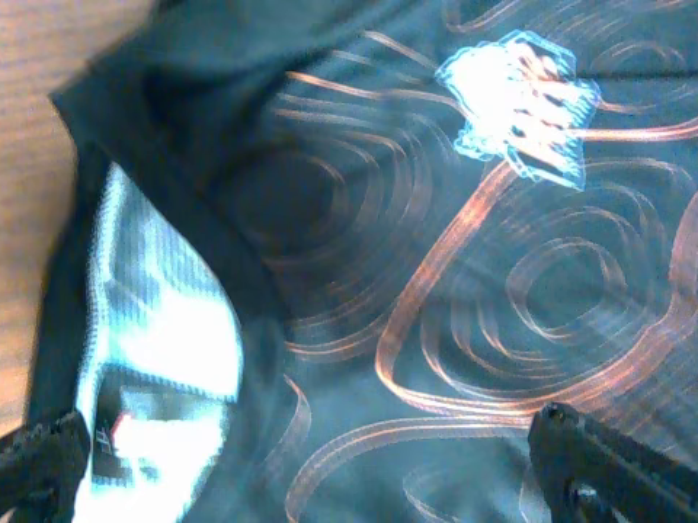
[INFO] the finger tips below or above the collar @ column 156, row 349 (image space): Below.
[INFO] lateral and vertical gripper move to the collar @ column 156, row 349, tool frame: Left: 51 millimeters, down: 24 millimeters.
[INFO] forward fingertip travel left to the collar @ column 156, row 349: 59 millimeters.
